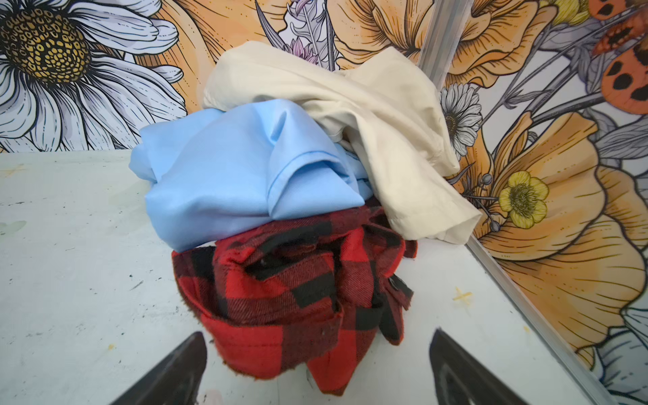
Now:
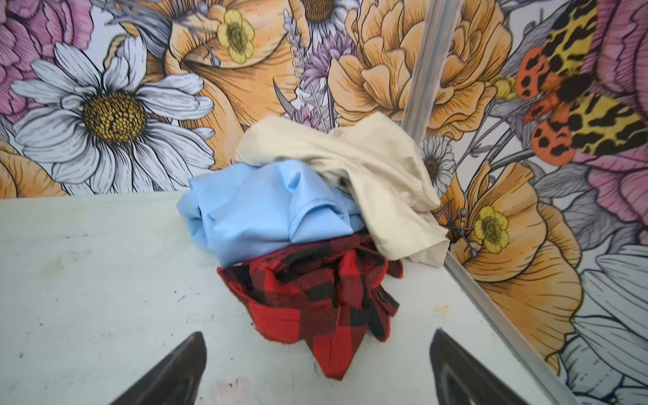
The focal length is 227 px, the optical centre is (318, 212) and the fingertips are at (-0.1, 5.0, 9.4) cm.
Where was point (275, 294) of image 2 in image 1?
[243, 302]
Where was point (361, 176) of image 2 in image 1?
[373, 124]
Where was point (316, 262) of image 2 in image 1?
[310, 244]
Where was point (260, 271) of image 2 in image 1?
[221, 265]
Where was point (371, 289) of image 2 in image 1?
[383, 279]
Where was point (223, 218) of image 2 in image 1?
[167, 182]
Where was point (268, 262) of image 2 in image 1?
[236, 249]
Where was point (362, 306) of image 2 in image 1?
[372, 304]
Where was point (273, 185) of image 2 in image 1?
[248, 133]
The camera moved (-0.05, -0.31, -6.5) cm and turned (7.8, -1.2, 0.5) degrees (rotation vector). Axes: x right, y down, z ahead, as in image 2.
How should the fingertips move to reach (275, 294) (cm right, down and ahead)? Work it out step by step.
Same point in image 1: (243, 302)
Lens distortion: small
With the camera's turn undone = (243, 302) rotated by (-7.8, 1.2, -0.5) degrees = (244, 340)
Shift in y = 340 − 294 = 46 px
Pixels from centre = 340 − 212 = 128 px
Depth = (focal length × move down − pixels from centre × move ahead) / shift = (227 × (-0.31) − 128 × (-6.5)) / 46 = (-70.37 − (-832)) / 46 = 761.63 / 46 = 16.6 cm
Right of the camera ≈ -3.1 cm
Down from the camera ≈ 5.6 cm
Offset = (right, down, depth) − fingertips = (-3.1, 5.6, 16.6) − (-0.1, 5.0, 9.4) = (-3.0, 0.6, 7.2) cm
Between the fingers? no
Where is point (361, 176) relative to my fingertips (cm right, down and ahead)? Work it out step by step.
Same point in image 1: (373, 124)
Lens distortion: small, but non-square pixels can throw off triangulation
Depth by eye ≈ 25.0 cm
Right of the camera ≈ 4.8 cm
Down from the camera ≈ -3.7 cm
Offset = (right, down, depth) − fingertips = (4.8, -3.7, 25.0) − (-0.1, 5.0, 9.4) = (4.9, -8.7, 15.6) cm
Between the fingers? no
